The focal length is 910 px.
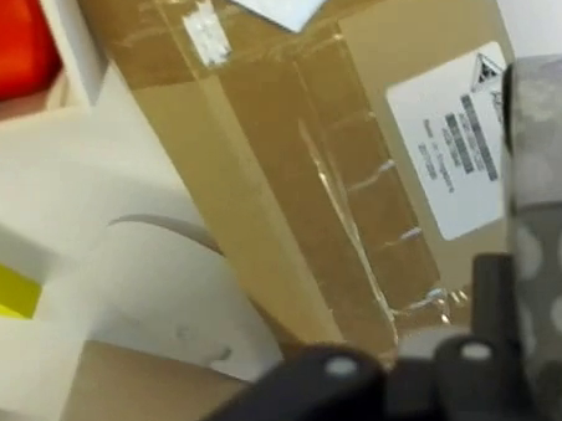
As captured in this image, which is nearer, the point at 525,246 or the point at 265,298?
the point at 525,246

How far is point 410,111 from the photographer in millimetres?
372

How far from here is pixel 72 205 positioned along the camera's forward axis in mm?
420

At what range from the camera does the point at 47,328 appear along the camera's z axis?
0.45m

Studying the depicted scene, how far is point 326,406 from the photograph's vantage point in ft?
0.37

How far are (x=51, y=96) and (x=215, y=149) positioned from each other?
0.222ft

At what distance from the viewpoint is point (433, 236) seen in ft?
1.29

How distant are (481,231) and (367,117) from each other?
7.4 cm

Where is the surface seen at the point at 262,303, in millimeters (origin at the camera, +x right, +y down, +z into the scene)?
(-8, 42, 415)

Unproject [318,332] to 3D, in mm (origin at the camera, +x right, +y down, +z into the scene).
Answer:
(18, 56, 416)

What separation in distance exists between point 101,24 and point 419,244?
16.0cm

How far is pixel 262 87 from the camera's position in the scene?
363 mm

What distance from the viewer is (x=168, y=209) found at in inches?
16.65

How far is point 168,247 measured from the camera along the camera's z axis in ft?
1.41

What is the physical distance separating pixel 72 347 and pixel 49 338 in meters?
0.01

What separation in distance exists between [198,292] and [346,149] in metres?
0.11

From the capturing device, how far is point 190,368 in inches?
18.04

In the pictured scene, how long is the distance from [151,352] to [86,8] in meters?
0.18

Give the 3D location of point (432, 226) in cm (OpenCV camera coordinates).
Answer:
(6.6, 0.7, 39.2)
